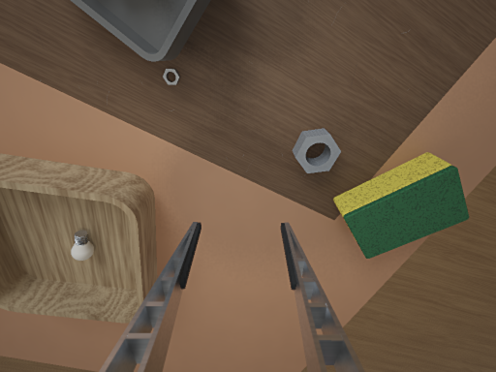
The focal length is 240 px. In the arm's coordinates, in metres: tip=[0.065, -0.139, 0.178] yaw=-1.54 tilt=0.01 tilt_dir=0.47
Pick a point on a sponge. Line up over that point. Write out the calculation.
Sponge: pixel (404, 204)
Going straight down, the gripper lands at: (245, 147)
Gap right in the image ≈ 0.160 m
Gap up in the image ≈ -0.044 m
Image right, in the arm's axes = (cos(yaw), sin(yaw)) = (cos(-1.54), sin(-1.54)) = (0.031, -1.000)
Image up, in the arm's axes = (-sin(yaw), cos(yaw)) = (1.000, 0.031)
Move = gap right * image right + gap up * image up = 0.160 * (0.031, -1.000) + (-0.044) * (1.000, 0.031) = (-0.039, -0.161) m
Goal = tip + move = (0.065, -0.139) + (-0.039, -0.161) = (0.026, -0.300) m
Length of the move = sqrt((-0.039)^2 + (-0.161)^2) = 0.166 m
Lined up to begin with (within 0.02 m)? 0.166 >= 0.02, so no
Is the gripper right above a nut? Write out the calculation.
Nut: pixel (323, 158)
Going straight down, the gripper lands at: (245, 147)
Gap right in the image ≈ 0.082 m
Gap up in the image ≈ -0.008 m
Image right, in the arm's axes = (cos(yaw), sin(yaw)) = (cos(-1.54), sin(-1.54)) = (0.031, -1.000)
Image up, in the arm's axes = (-sin(yaw), cos(yaw)) = (1.000, 0.031)
Move = gap right * image right + gap up * image up = 0.082 * (0.031, -1.000) + (-0.008) * (1.000, 0.031) = (-0.005, -0.082) m
Goal = tip + move = (0.065, -0.139) + (-0.005, -0.082) = (0.060, -0.221) m
Length of the move = sqrt((-0.005)^2 + (-0.082)^2) = 0.082 m
Lined up (within 0.02 m)? 0.082 >= 0.02, so no
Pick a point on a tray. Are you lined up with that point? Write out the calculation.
Tray: pixel (49, 239)
Going straight down, the gripper lands at: (245, 147)
Gap right in the image ≈ -0.257 m
Gap up in the image ≈ -0.130 m
Image right, in the arm's axes = (cos(yaw), sin(yaw)) = (cos(-1.54), sin(-1.54)) = (0.031, -1.000)
Image up, in the arm's axes = (-sin(yaw), cos(yaw)) = (1.000, 0.031)
Move = gap right * image right + gap up * image up = -0.257 * (0.031, -1.000) + (-0.130) * (1.000, 0.031) = (-0.138, 0.253) m
Goal = tip + move = (0.065, -0.139) + (-0.138, 0.253) = (-0.073, 0.114) m
Length of the move = sqrt((-0.138)^2 + 0.253^2) = 0.288 m
Lined up (within 0.02 m)? 0.288 >= 0.02, so no
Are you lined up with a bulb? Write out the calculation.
Bulb: pixel (81, 246)
Going straight down, the gripper lands at: (245, 147)
Gap right in the image ≈ -0.201 m
Gap up in the image ≈ -0.123 m
Image right, in the arm's axes = (cos(yaw), sin(yaw)) = (cos(-1.54), sin(-1.54)) = (0.031, -1.000)
Image up, in the arm's axes = (-sin(yaw), cos(yaw)) = (1.000, 0.031)
Move = gap right * image right + gap up * image up = -0.201 * (0.031, -1.000) + (-0.123) * (1.000, 0.031) = (-0.129, 0.197) m
Goal = tip + move = (0.065, -0.139) + (-0.129, 0.197) = (-0.064, 0.058) m
Length of the move = sqrt((-0.129)^2 + 0.197^2) = 0.235 m
Lined up (within 0.02 m)? 0.235 >= 0.02, so no
